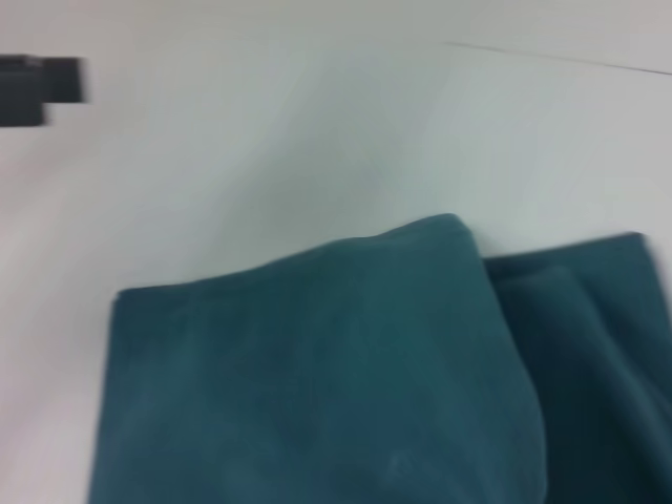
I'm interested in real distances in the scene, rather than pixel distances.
[request] What's the length of the vector from pixel (x=255, y=181) to pixel (x=183, y=66)?
[reply] 16.1 cm
[request] What's the length of the vector from pixel (x=559, y=381) to pixel (x=90, y=452)?
[reply] 24.4 cm
[request] What's the length of the vector from pixel (x=268, y=155) to pixel (x=84, y=387)?
[reply] 19.2 cm
